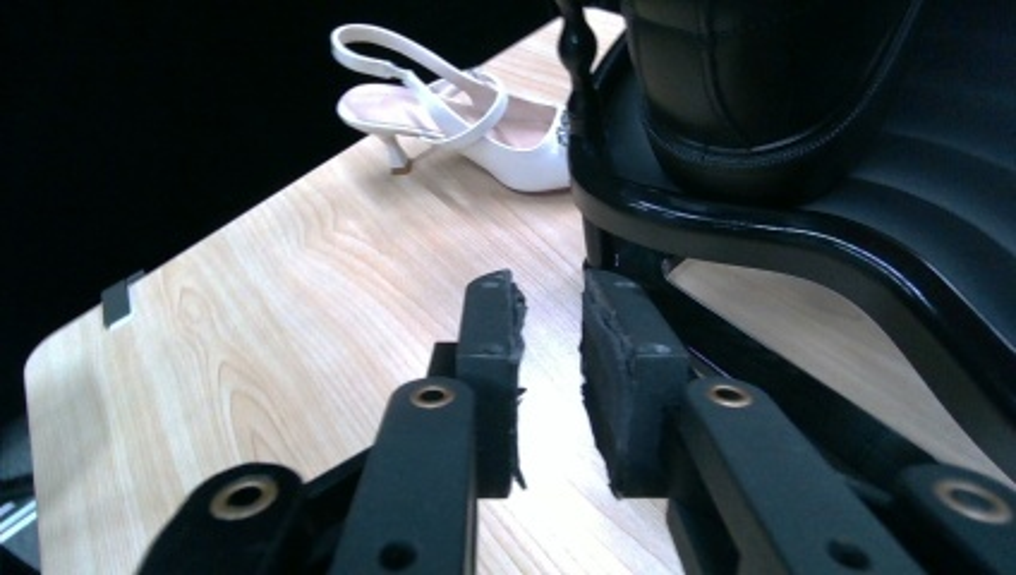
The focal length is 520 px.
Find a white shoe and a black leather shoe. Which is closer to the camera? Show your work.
White shoe: pixel (513, 156), depth ≈ 35.4 cm
Black leather shoe: pixel (767, 73), depth ≈ 13.7 cm
Depths: 13.7 < 35.4
Answer: black leather shoe
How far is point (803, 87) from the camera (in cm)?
14.3
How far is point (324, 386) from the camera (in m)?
0.316
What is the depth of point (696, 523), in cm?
6.9
